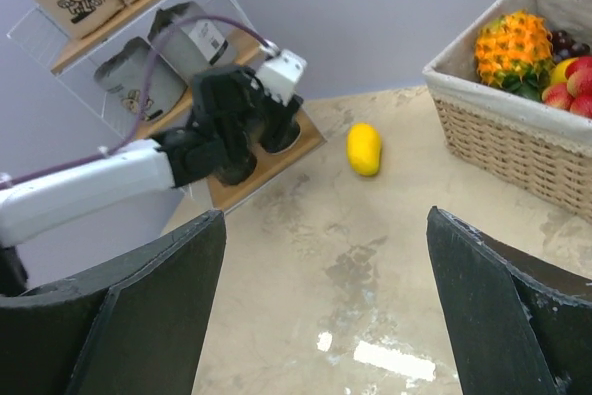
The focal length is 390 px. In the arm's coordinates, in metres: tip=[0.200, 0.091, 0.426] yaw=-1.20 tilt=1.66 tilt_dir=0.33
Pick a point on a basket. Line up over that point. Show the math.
Basket: at (576, 162)
Spot straight below the gripper: below the image
Gap right in the image ≈ 0.166 m
Gap up in the image ≈ 0.228 m
Image right, in the arm's axes = (cos(yaw), sin(yaw)) = (cos(-1.20), sin(-1.20)) = (0.362, -0.932)
Image up, in the arm's axes = (-sin(yaw), cos(yaw)) = (0.932, 0.362)
Move = gap right × image right + gap up × image up = 0.166 × (0.362, -0.932) + 0.228 × (0.932, 0.362) = (0.273, -0.072) m
Target = tip + move = (0.200, 0.091) + (0.273, -0.072) = (0.473, 0.019) m
Length of the move = √(0.273² + (-0.072)²) = 0.282 m
Lined up before the move (within 0.02 m)? 0.282 ≥ 0.02, so no
